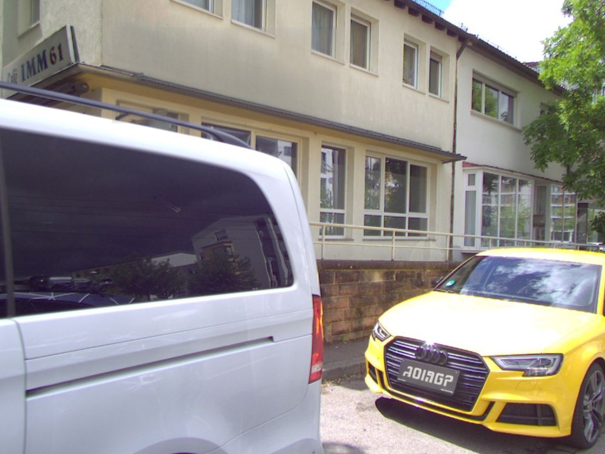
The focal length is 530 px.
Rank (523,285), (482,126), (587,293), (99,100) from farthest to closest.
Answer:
(482,126), (523,285), (587,293), (99,100)

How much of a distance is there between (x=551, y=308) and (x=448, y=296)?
0.82 meters

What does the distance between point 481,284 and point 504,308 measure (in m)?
1.85

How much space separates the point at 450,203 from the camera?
51.0 feet

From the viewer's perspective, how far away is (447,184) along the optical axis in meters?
15.4

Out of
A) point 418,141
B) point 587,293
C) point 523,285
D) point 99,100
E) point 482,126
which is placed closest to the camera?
point 99,100

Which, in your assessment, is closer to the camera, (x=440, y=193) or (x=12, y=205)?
(x=12, y=205)

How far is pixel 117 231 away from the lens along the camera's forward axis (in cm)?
167

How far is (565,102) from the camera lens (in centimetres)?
1875

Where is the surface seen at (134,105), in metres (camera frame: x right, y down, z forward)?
(-0.60, -0.42, 1.86)

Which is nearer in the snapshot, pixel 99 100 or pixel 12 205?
pixel 12 205

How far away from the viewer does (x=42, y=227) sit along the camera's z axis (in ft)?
4.96

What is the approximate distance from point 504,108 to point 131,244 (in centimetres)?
1909

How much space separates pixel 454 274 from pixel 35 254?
487cm

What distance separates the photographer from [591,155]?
2079cm

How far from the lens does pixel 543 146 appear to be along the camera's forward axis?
17.9 metres

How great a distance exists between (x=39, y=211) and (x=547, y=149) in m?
18.6

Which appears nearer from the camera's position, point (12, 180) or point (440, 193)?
point (12, 180)

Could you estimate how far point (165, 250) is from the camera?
1859 mm

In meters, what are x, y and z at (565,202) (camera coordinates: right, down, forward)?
(9.92, -0.90, 21.62)

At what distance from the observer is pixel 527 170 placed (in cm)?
1978

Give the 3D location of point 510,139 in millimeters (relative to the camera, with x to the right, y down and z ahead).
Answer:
(6870, -2803, 18794)

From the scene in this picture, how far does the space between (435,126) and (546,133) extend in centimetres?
554
